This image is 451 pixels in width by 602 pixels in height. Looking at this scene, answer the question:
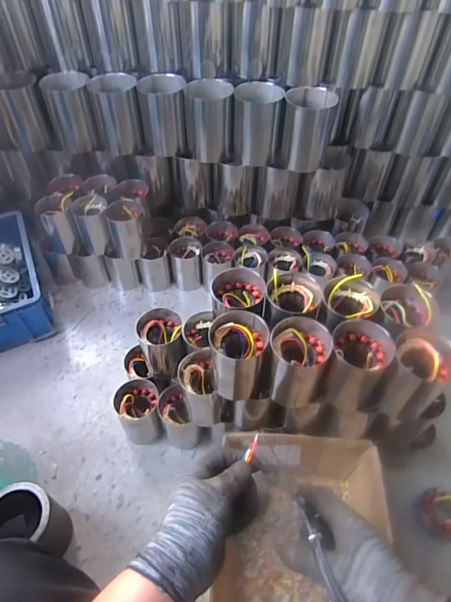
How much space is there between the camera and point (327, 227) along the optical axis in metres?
1.17

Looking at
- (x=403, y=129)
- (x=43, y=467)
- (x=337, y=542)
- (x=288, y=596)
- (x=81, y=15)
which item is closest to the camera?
(x=337, y=542)

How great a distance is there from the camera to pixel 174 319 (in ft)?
2.70

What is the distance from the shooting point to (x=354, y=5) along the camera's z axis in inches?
33.51

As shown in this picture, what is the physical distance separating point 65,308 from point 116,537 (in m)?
0.59

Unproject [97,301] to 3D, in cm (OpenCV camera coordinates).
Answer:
(-36.1, 0.3, 114.1)

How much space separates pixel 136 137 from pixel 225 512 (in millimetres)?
943

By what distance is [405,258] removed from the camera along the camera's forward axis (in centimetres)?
111.0

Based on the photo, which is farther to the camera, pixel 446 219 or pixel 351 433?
pixel 446 219

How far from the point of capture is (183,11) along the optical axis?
91.5 centimetres

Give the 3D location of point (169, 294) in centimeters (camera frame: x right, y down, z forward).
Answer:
(-16.2, -2.0, 118.0)

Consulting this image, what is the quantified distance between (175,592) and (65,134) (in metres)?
1.05

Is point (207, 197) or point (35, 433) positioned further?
point (207, 197)

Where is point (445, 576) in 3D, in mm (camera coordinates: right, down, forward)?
(398, 499, 734)

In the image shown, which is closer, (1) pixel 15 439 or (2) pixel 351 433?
(2) pixel 351 433

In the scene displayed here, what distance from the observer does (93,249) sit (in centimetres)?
109.2

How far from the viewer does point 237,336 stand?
669mm

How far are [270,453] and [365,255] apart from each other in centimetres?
61.4

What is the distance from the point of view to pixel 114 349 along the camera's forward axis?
3.412 ft

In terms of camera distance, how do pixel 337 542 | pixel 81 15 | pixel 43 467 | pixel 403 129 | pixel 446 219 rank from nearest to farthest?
pixel 337 542
pixel 43 467
pixel 81 15
pixel 403 129
pixel 446 219

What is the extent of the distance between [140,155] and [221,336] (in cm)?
66.4

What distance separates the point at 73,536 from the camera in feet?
2.53

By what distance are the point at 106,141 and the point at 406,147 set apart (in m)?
0.79
